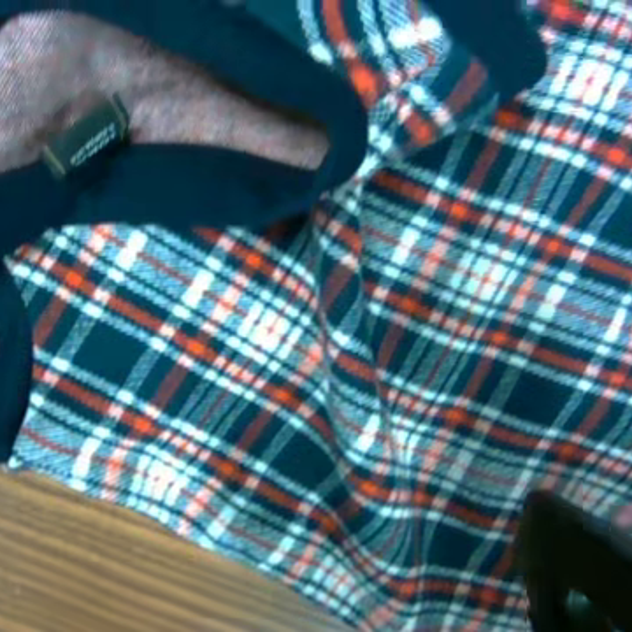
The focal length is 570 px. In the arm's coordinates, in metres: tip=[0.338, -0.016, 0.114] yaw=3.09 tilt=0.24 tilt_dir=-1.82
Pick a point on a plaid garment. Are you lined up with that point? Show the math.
Plaid garment: at (513, 330)
Where the gripper would land: (228, 338)
Gap right in the image ≈ 0.109 m
Gap up in the image ≈ 0.002 m
Image right, in the arm's axes = (cos(yaw), sin(yaw)) = (cos(3.09), sin(3.09)) = (-0.999, 0.052)
Image up, in the arm's axes = (-sin(yaw), cos(yaw)) = (-0.052, -0.999)
Move = gap right · image right + gap up · image up = 0.109 · (-0.999, 0.052) + 0.002 · (-0.052, -0.999) = (-0.109, 0.004) m
Target = tip + move = (0.338, -0.016) + (-0.109, 0.004) = (0.229, -0.012) m
Length of the move = √((-0.109)² + 0.004²) = 0.109 m
Lined up (within 0.02 m)? 0.109 ≥ 0.02, so no
